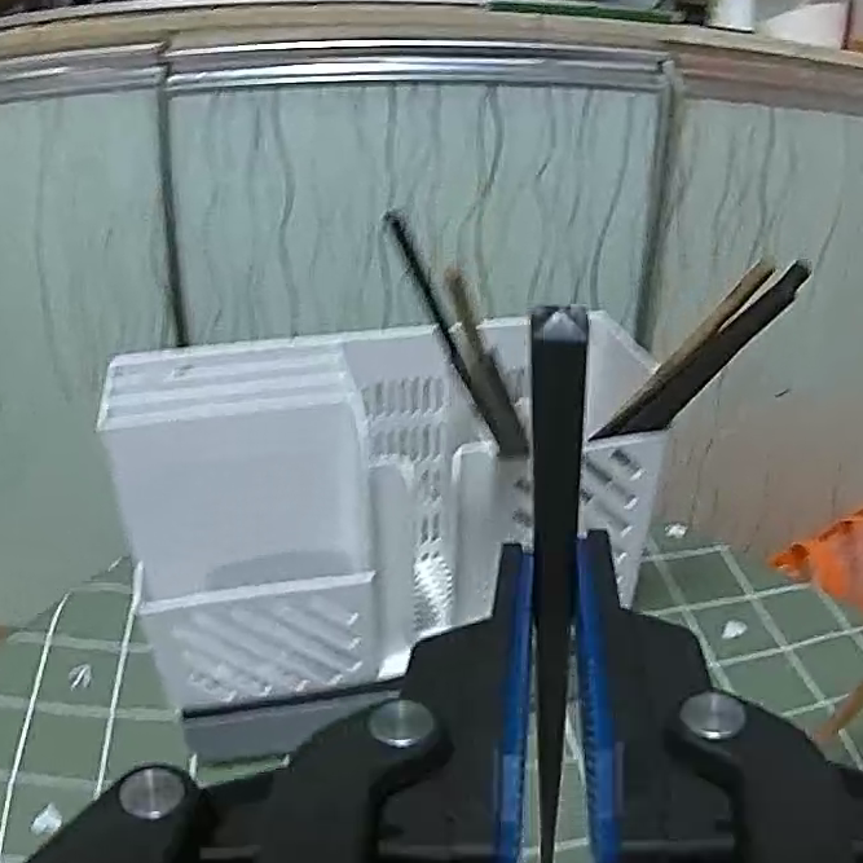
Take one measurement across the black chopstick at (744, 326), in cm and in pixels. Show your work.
Real size ≈ 10.4 cm
Edge pixels: (637, 434), (807, 264)
Size in the image = √((807 − 637)² + (434 − 264)²) = 240 px
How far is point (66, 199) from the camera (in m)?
0.611
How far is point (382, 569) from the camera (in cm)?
33.5
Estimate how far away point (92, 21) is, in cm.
56.4
